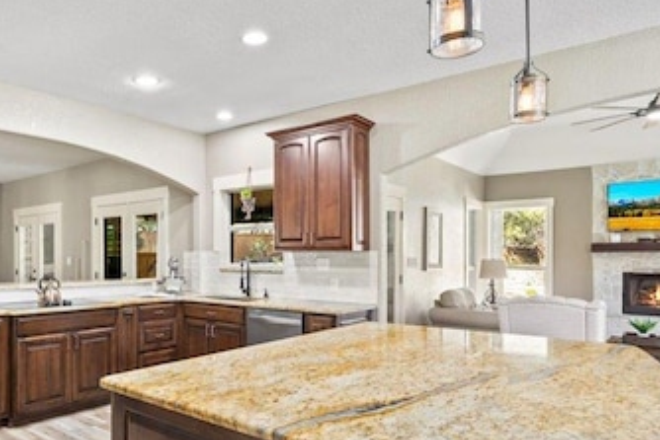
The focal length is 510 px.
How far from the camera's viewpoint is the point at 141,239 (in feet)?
20.4

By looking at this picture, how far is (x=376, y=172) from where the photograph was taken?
4535mm

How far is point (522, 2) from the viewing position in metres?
3.11

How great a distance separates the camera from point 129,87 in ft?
13.2

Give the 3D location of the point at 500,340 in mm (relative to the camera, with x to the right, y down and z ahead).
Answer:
(754, 561, 2463)

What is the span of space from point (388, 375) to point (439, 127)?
295 cm

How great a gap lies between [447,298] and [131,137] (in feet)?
14.0

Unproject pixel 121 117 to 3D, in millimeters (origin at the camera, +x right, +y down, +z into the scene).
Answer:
(-2006, -982, 4721)

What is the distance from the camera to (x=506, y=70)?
13.2 feet

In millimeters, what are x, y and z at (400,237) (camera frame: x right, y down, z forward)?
(683, 209, 5537)

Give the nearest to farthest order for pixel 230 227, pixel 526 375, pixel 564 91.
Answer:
pixel 526 375, pixel 564 91, pixel 230 227

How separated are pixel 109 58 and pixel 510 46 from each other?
2.67 metres

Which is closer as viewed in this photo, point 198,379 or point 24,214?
point 198,379

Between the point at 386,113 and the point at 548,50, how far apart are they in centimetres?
122

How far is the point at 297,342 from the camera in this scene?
7.40ft

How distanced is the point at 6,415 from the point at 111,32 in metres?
2.82

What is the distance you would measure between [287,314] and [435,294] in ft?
11.5

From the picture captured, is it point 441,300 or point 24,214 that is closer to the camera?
point 441,300

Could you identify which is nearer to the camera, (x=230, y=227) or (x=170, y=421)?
(x=170, y=421)

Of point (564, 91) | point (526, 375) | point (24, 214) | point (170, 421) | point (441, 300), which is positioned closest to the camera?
point (170, 421)

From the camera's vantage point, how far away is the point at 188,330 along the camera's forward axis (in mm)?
4795

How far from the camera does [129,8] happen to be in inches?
110

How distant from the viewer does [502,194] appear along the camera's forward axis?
907cm
